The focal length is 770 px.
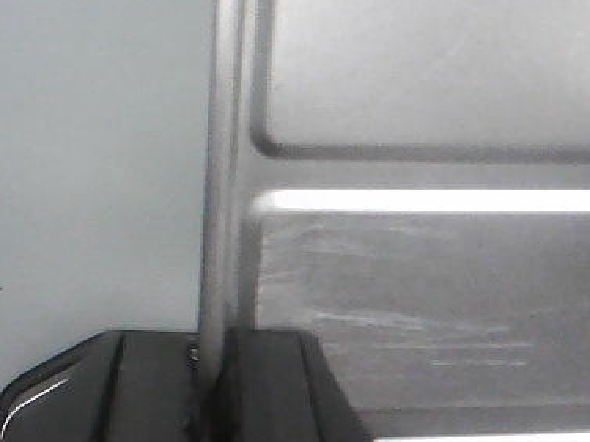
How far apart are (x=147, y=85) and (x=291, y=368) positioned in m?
0.853

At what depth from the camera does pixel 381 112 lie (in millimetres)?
131

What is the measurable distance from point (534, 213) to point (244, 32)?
0.060m

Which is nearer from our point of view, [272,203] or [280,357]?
[280,357]

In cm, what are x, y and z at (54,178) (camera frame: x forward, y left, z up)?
(87.2, 27.7, 4.9)

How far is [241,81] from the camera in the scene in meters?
0.123

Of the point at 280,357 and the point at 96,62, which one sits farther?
the point at 96,62

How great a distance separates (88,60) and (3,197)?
0.190 metres

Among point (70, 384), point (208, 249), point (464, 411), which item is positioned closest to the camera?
point (70, 384)

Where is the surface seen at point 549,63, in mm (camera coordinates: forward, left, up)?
(136, -42, 26)

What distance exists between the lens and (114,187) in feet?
3.008

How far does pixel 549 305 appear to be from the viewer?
0.147m

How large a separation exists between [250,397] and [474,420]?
2.66 inches

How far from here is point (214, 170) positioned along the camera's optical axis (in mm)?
125

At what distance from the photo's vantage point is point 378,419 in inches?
5.69

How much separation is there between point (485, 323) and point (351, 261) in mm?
28

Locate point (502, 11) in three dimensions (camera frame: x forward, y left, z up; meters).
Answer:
(0.133, -0.033, 0.034)

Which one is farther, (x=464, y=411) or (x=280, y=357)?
(x=464, y=411)

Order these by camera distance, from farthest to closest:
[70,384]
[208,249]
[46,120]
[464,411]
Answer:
1. [46,120]
2. [464,411]
3. [208,249]
4. [70,384]

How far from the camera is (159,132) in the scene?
0.929m

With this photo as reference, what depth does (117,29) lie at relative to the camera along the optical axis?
0.901 metres

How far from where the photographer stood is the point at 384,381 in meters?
0.142

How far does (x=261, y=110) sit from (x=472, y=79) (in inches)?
1.40
